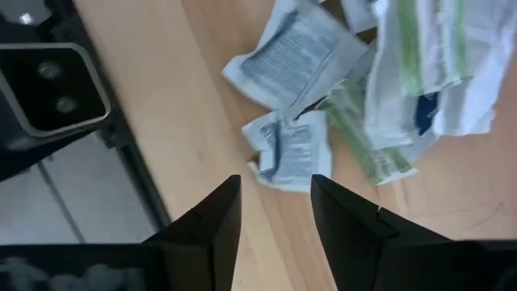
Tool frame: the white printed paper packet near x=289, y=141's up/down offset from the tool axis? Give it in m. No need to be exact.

0.01 m up.

